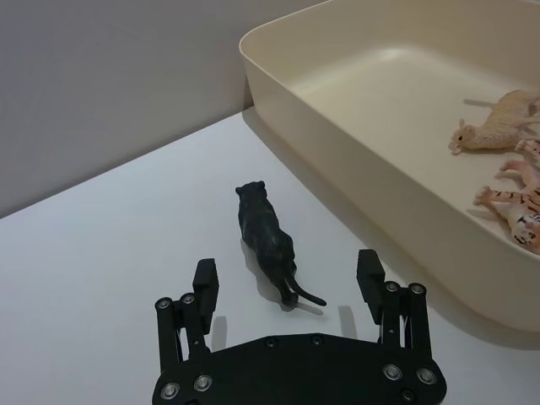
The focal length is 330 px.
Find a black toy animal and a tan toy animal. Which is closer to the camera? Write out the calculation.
Black toy animal: at (263, 235), depth ≈ 22.3 cm
Tan toy animal: at (499, 132), depth ≈ 29.1 cm
Comparison: 22.3 < 29.1
Closer: black toy animal
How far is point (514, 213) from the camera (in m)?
0.228
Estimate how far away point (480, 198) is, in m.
0.255
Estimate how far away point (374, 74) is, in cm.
38.2
